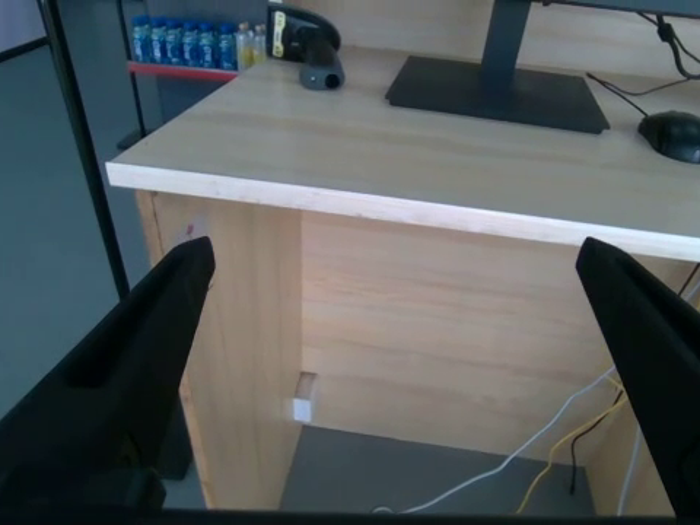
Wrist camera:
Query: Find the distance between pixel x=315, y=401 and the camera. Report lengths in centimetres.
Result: 119.4 cm
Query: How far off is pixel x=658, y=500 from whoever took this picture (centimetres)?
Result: 87.5 cm
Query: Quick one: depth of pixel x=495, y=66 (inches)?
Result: 21.6 in
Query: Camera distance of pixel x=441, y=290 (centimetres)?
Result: 94.5 cm
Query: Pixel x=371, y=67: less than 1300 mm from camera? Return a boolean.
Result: true
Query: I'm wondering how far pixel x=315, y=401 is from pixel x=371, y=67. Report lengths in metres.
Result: 0.846 m
